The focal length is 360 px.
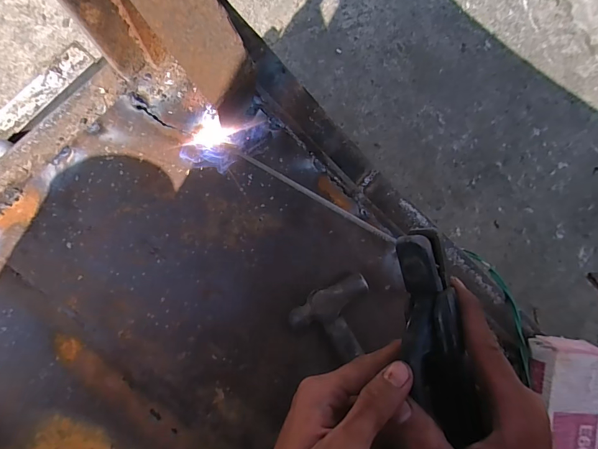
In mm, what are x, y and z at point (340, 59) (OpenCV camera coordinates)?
(192, -755, 1657)

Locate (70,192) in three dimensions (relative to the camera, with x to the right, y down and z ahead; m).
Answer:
(-0.227, -0.032, 0.360)

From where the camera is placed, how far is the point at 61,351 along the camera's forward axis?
0.362 m

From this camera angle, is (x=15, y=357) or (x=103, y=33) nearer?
(x=103, y=33)

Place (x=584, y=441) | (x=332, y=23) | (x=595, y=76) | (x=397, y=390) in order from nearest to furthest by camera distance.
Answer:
1. (x=397, y=390)
2. (x=584, y=441)
3. (x=332, y=23)
4. (x=595, y=76)

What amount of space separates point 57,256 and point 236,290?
0.590 feet

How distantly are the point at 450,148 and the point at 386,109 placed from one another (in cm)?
39.3

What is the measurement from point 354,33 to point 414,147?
0.603m

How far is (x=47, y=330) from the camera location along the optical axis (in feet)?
1.177

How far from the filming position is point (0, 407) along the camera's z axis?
0.347 metres

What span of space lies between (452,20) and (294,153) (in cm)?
197.0

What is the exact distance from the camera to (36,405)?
0.353 m

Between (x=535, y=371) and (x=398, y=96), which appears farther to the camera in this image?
(x=398, y=96)

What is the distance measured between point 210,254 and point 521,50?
2.351 metres

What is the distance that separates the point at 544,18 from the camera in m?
2.089

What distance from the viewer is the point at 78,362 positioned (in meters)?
0.366

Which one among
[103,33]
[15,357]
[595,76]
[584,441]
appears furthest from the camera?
[595,76]

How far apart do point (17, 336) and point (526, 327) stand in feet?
1.934

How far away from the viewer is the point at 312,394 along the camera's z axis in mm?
226

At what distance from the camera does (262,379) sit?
0.393 meters

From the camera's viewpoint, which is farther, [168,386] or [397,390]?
[168,386]

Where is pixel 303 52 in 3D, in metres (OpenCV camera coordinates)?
(0.018, -0.778, 1.640)

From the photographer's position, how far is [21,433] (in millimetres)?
352
